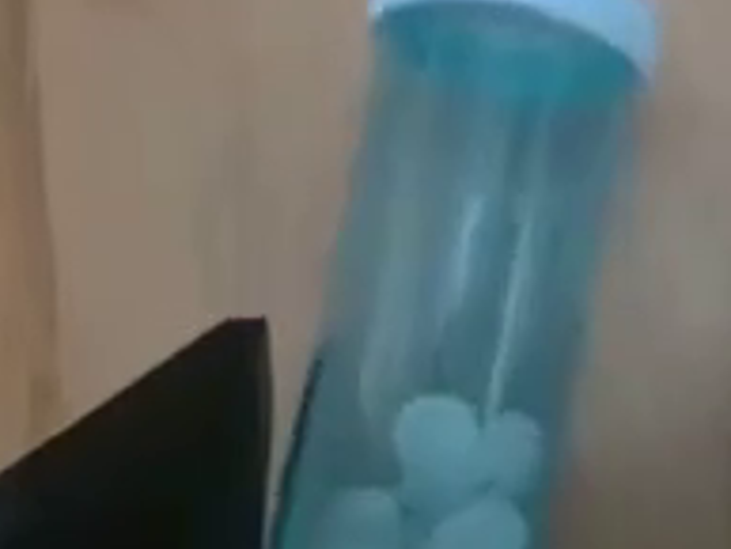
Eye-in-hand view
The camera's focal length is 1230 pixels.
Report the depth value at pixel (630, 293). 11.8cm
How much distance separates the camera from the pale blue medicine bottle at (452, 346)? 10.2cm
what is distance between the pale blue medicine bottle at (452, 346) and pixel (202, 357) 2.0cm
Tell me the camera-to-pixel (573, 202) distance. 10.5cm
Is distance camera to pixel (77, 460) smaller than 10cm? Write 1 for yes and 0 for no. 1
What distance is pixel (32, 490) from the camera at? 7.4cm
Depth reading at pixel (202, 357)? 9.7cm
